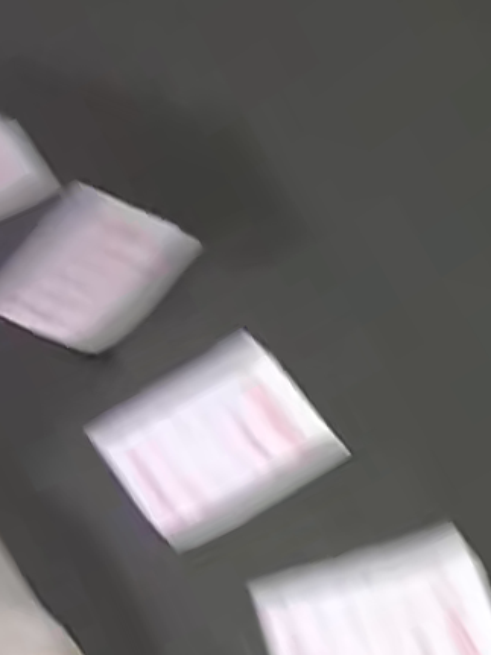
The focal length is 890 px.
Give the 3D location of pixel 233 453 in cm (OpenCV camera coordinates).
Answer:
(-0.7, 6.8, 47.5)

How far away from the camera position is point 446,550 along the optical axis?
0.43m

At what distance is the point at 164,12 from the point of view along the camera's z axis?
103.4cm

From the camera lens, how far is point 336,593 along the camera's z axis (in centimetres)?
42.0

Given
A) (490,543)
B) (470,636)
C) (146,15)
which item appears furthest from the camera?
(146,15)

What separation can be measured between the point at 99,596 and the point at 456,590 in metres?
0.20

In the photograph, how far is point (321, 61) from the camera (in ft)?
2.36

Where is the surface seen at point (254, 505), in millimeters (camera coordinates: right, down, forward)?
(5, 92, 457)

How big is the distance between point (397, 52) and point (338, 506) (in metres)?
0.41

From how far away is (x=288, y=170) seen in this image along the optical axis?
77.3 centimetres

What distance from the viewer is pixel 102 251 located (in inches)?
21.52

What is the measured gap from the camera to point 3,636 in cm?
33.7

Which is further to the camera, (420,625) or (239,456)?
(239,456)

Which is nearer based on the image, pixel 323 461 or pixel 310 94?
pixel 323 461

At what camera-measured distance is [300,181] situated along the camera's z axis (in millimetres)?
791

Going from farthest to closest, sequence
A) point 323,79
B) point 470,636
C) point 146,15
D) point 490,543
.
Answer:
point 146,15 → point 323,79 → point 490,543 → point 470,636

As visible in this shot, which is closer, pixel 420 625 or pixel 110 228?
pixel 420 625

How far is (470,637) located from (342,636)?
0.06 m

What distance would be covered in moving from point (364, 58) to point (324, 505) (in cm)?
39.5

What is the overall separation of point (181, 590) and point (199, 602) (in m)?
0.01

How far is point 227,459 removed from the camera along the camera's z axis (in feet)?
1.55

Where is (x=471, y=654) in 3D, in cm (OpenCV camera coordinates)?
(10.5, 15.2, 40.4)

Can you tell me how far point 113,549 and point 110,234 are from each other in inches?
7.49
